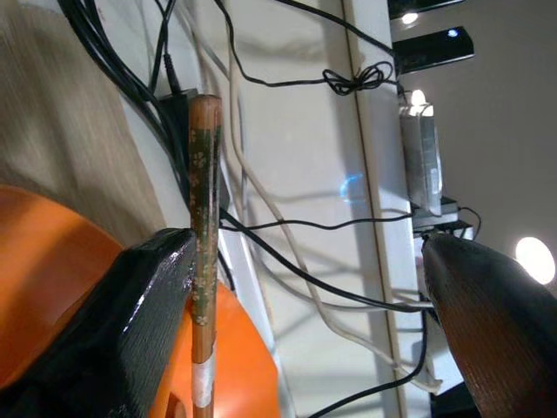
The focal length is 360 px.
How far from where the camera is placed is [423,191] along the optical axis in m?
0.377

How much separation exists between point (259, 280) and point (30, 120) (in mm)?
362

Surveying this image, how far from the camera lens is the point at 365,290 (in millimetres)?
487

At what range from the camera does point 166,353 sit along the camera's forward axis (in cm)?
8.1

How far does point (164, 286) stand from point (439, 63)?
44.7 cm

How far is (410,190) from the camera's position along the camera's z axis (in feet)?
1.326

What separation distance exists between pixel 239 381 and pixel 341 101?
12.23 inches

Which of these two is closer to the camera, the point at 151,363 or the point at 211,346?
the point at 151,363

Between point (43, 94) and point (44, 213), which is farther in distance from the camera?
point (43, 94)

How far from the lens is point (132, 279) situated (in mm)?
69

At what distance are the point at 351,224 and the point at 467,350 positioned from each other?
0.372 m

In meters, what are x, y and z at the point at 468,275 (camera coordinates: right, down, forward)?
(0.043, 0.013, 0.079)

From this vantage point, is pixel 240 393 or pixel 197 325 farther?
pixel 240 393

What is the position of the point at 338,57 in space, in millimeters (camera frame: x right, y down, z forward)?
(65, -178, 389)

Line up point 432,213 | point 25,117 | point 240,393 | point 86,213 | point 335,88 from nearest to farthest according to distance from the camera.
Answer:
point 25,117, point 86,213, point 240,393, point 335,88, point 432,213

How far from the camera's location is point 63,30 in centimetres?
19.6

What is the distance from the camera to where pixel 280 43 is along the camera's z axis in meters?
0.379

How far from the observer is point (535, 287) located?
0.068m

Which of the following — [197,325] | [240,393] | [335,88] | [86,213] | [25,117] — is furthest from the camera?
[335,88]

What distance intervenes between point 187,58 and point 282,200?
0.629 feet

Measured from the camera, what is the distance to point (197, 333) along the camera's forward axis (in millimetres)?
129

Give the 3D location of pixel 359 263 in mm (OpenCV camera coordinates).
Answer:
(106, 63, 471)

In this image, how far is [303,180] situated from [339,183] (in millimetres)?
46
